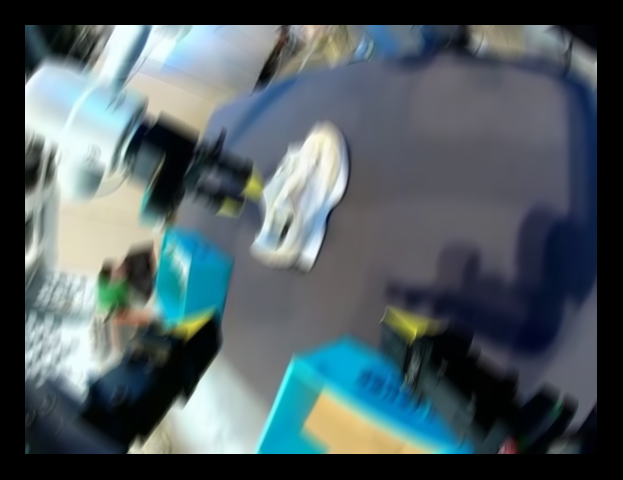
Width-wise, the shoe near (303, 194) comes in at 0.131 m.
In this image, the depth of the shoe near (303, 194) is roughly 0.383 m.
